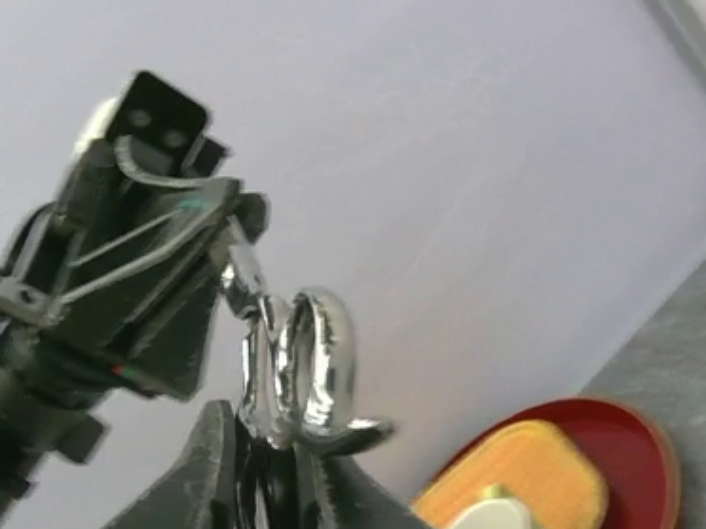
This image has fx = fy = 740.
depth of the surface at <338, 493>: 9.5 cm
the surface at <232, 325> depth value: 74.4 cm
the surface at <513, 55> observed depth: 80.8 cm
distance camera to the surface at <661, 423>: 67.1 cm
